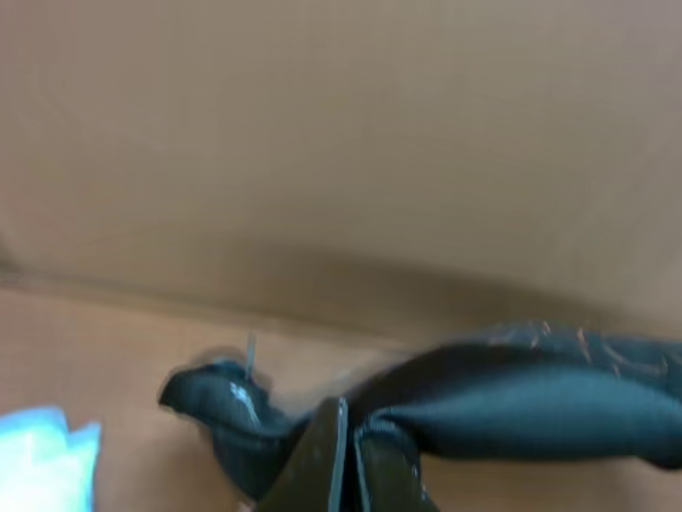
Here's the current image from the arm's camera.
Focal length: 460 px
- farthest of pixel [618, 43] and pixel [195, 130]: pixel [195, 130]
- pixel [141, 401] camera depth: 0.583m
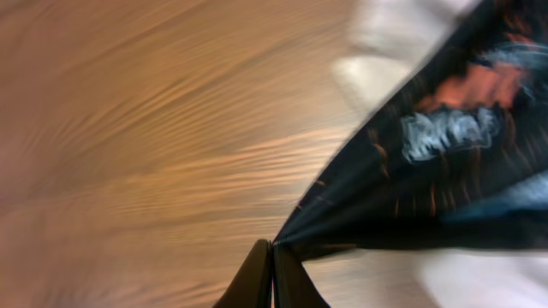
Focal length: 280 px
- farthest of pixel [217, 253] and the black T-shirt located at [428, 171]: pixel [217, 253]
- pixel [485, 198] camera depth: 0.256m
